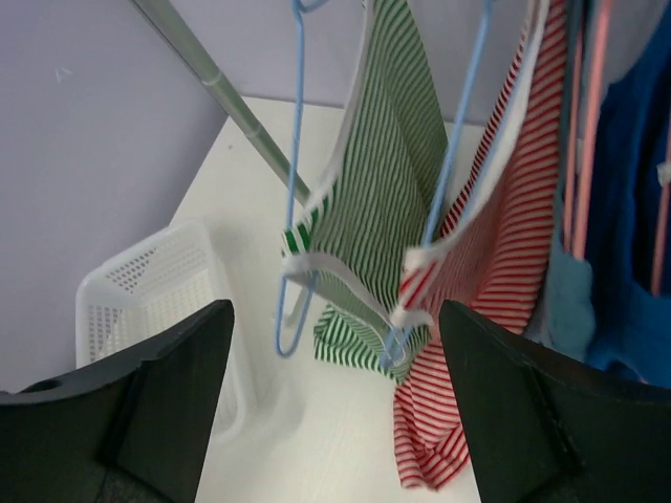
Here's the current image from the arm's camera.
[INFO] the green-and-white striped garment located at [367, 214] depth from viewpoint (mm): 349
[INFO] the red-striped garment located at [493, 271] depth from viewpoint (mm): 424
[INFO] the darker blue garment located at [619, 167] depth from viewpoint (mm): 324
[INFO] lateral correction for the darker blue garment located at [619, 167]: right
